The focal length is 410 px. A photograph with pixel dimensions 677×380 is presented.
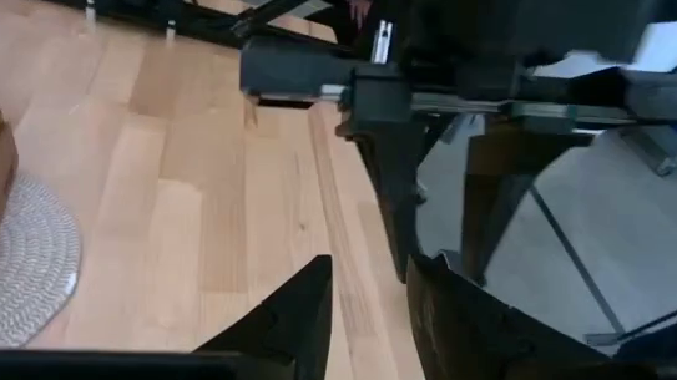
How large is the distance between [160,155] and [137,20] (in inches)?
10.55

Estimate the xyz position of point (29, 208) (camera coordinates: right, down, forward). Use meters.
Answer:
(-0.271, 0.016, 0.339)

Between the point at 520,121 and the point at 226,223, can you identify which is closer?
the point at 520,121

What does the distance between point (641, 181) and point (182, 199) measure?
11.884 feet

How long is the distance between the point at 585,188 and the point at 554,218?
57.8 cm

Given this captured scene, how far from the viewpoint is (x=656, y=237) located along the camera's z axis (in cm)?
258.7

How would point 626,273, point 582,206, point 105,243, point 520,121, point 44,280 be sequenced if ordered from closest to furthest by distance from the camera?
point 520,121 < point 44,280 < point 105,243 < point 626,273 < point 582,206

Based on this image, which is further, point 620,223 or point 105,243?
point 620,223

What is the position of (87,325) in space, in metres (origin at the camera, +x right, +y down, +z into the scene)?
(-0.196, 0.106, 0.301)

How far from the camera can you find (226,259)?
0.390 meters

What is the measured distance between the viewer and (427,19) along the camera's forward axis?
16.3 cm

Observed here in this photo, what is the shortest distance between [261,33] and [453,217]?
1617 millimetres

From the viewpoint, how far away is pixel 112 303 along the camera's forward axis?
32.0 cm

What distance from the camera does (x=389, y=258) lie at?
481 millimetres

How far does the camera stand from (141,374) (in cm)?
3.4

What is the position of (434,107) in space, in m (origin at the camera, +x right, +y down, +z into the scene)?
(0.041, -0.035, 0.177)

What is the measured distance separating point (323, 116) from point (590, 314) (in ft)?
6.066

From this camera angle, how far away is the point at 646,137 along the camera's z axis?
326.2cm

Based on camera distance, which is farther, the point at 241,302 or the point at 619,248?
the point at 619,248

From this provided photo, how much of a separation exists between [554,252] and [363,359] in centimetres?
206.1

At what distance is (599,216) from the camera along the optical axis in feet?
8.188

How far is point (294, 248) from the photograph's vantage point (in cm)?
43.2

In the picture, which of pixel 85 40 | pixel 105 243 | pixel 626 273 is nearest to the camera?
pixel 105 243
